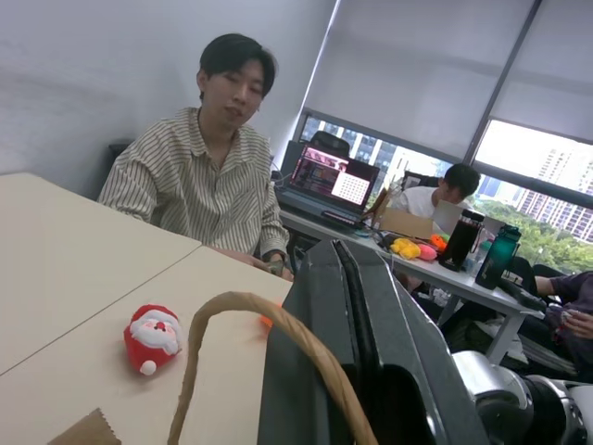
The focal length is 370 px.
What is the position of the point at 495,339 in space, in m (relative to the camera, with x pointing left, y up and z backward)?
(-0.690, -0.384, -1.222)

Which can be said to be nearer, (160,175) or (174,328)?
(174,328)

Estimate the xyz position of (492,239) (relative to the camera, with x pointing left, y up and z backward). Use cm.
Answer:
(-72.7, -4.8, -130.8)

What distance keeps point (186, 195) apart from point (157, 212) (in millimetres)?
100

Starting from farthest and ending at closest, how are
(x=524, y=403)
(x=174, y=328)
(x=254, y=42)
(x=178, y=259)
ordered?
(x=254, y=42), (x=178, y=259), (x=174, y=328), (x=524, y=403)

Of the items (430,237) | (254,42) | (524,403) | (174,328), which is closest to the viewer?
(524,403)

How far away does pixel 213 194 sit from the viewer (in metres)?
1.11

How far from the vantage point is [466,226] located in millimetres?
1290

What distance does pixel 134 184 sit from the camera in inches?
37.12

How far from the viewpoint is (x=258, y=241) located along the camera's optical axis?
123.3 cm

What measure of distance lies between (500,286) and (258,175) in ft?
3.02

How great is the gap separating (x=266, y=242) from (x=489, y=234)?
2.664 ft

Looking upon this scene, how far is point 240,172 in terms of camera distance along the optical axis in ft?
3.77

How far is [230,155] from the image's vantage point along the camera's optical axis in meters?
1.10

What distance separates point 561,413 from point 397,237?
3.646 feet

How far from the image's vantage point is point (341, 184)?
1.62 m

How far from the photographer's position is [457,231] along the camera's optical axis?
51.68 inches

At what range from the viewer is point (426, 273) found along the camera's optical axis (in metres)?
1.22

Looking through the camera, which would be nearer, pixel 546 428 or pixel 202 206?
pixel 546 428

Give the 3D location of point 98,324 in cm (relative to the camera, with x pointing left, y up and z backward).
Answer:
(21.4, -11.0, -40.7)

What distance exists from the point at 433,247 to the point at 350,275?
4.562ft

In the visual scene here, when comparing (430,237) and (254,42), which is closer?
(254,42)

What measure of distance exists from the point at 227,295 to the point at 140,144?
3.464 feet
